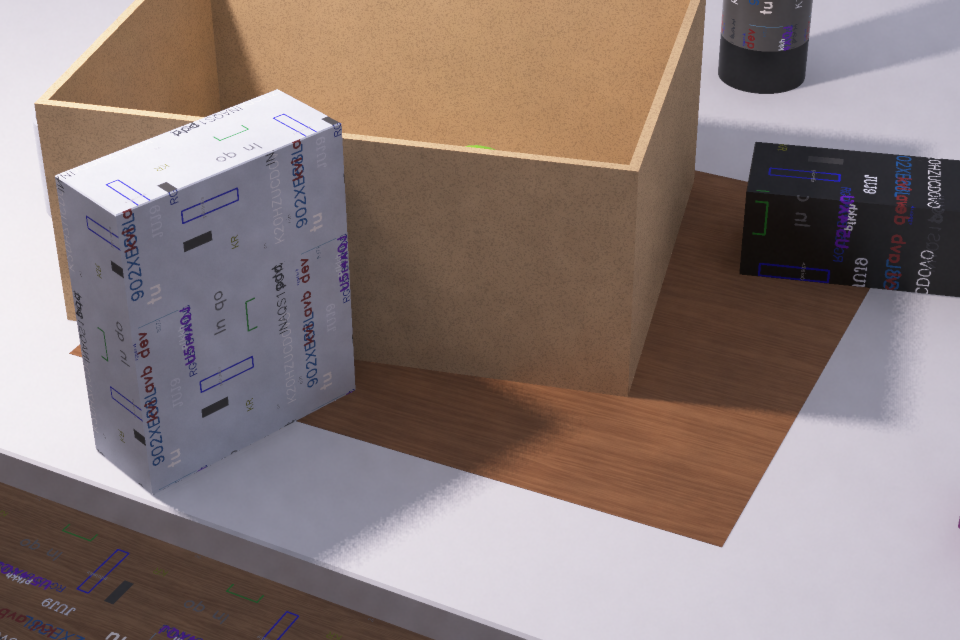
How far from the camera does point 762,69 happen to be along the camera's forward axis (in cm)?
158.4

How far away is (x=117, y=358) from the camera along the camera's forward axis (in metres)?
1.104

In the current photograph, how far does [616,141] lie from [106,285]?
516 millimetres

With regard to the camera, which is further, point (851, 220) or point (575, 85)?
point (575, 85)

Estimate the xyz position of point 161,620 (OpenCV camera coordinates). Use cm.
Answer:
(-34.9, 32.9, 203.4)

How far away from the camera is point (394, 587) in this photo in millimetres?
1073

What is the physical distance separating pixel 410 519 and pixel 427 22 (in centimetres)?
47.5

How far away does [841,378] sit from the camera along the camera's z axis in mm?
1244

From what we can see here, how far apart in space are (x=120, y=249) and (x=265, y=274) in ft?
0.372

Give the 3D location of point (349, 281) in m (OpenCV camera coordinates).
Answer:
(-0.083, -0.025, 1.187)

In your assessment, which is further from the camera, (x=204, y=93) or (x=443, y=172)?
(x=204, y=93)

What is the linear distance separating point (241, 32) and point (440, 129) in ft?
0.581

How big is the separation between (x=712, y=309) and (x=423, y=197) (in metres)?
0.251

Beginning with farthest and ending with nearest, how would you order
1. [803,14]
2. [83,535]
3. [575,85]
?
[83,535] → [803,14] → [575,85]

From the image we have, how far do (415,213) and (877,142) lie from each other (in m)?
0.502

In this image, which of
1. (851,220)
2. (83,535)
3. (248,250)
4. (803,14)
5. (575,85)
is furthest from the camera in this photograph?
(83,535)

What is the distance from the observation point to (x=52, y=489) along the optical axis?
3.865ft

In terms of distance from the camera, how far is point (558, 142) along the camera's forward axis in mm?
1472

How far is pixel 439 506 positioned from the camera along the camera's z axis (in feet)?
3.720

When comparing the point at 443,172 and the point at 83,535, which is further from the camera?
the point at 83,535

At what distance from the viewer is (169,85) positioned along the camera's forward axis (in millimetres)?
1418

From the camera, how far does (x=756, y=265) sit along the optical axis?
1.345 m

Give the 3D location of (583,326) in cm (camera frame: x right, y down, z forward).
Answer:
(6.7, 0.4, 120.5)
